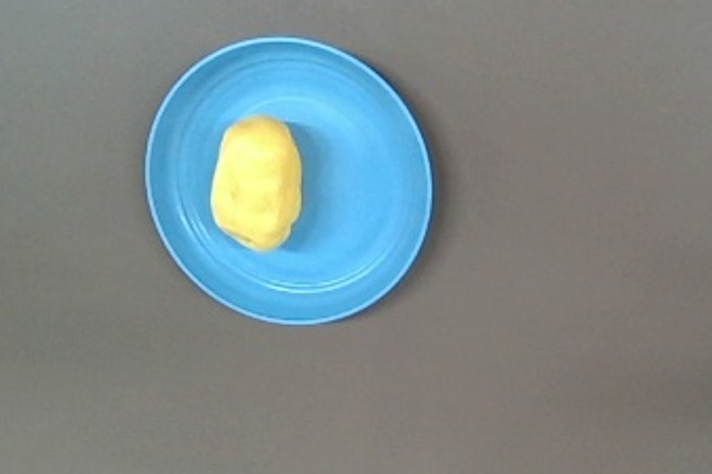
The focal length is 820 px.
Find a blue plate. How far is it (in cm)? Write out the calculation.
Position in the image: (357, 239)
Edge pixels: (288, 38), (288, 323)
Size in the image = 323 - 38 = 285 px
Physical size ≈ 19.9 cm
Depth = focal length × physical size / size in the image = 820 × 19.9 / 285 = 57.3 cm
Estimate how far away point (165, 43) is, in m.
0.557
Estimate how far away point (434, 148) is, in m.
0.569
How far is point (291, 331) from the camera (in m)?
0.612
